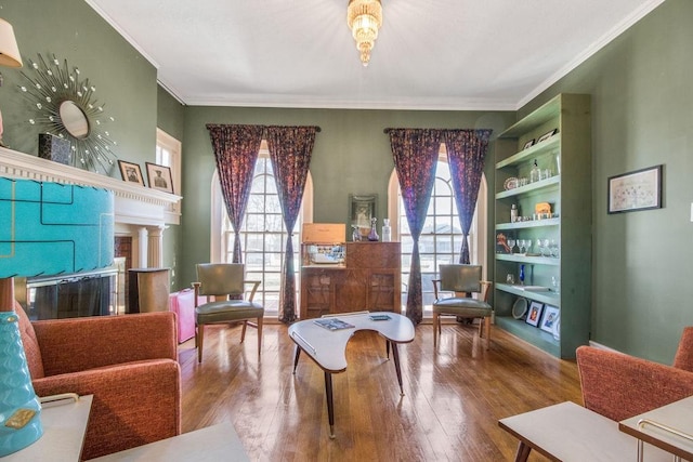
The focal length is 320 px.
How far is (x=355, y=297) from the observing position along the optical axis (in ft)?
13.7

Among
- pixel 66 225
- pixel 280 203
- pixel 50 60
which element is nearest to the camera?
pixel 66 225

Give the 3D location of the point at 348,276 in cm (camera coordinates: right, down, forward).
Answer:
(2, 59, 420)

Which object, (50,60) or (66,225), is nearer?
(66,225)

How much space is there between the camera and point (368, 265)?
165 inches

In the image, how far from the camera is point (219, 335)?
3865 millimetres

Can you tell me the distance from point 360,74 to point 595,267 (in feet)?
10.7

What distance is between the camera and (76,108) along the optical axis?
2.52 meters

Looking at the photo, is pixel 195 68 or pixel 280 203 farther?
pixel 280 203

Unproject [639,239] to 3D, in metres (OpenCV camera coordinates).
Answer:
(2.51, 0.07, 2.77)

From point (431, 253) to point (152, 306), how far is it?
11.5 feet

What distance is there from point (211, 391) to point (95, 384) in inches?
57.5

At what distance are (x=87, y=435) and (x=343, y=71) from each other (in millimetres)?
3804

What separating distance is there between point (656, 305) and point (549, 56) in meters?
2.63

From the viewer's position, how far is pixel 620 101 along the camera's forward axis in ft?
9.68

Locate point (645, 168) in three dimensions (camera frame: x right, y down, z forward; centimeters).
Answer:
(250, -52, 270)

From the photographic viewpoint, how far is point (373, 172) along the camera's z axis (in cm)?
461

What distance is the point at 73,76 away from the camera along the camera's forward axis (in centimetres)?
250

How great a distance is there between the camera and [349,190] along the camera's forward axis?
460 cm

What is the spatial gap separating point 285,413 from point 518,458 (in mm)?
1407

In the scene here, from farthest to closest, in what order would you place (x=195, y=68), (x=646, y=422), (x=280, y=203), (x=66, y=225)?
(x=280, y=203) > (x=195, y=68) > (x=646, y=422) > (x=66, y=225)

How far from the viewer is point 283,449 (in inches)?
70.2

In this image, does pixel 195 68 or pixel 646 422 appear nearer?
pixel 646 422
